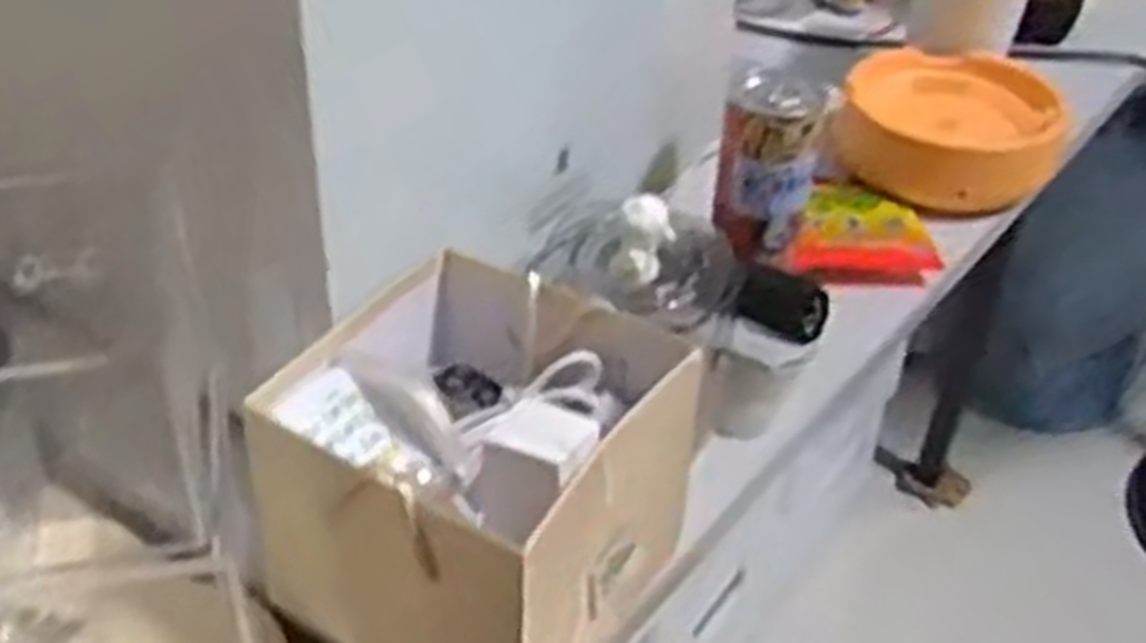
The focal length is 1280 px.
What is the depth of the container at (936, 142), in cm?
82.2
